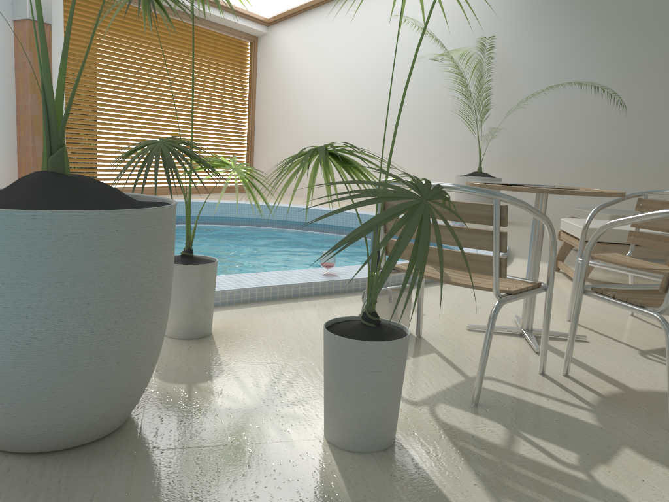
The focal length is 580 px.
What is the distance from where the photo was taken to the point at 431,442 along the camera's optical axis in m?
1.68

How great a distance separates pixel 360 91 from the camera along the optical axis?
10206 mm

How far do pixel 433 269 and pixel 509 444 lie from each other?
0.88 m

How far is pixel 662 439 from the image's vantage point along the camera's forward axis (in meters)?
1.79

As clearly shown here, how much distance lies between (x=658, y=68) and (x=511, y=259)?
4.73 m

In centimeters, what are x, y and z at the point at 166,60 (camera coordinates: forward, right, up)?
(964, -279, 317)

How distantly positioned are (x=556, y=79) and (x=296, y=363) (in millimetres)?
7771

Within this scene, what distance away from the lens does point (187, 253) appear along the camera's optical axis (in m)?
2.48

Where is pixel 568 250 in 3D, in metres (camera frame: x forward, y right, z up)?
(4.61, 1.86, 0.01)

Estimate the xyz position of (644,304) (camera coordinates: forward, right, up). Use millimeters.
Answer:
(1990, 1065, -185)

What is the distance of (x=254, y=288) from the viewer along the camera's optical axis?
10.3 feet

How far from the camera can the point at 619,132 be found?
822 centimetres

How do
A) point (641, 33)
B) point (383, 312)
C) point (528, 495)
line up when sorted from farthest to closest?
point (641, 33) → point (383, 312) → point (528, 495)

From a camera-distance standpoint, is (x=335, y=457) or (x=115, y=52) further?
(x=115, y=52)

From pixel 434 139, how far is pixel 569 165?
2165 millimetres

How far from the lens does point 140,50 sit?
9164mm

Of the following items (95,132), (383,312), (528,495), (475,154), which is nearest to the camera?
(528,495)

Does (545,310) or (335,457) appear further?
(545,310)

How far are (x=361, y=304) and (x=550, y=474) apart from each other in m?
1.75

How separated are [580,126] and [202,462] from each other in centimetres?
834

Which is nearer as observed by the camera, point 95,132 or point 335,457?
point 335,457

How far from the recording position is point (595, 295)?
2.16m

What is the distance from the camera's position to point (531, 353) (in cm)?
254
